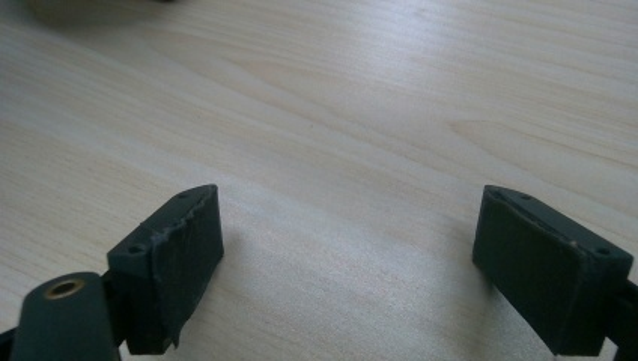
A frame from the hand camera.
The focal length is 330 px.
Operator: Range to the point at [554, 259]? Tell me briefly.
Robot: Seen from the camera, the point at [554, 259] lies at a depth of 6.3 centimeters.
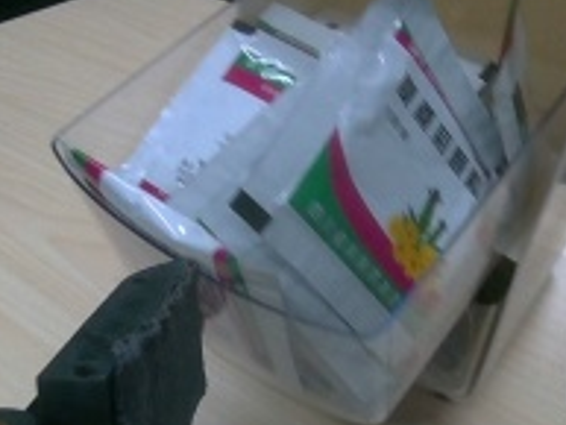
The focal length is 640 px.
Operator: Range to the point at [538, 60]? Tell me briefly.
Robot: Seen from the camera, the point at [538, 60] lies at a depth of 19.9 centimeters.
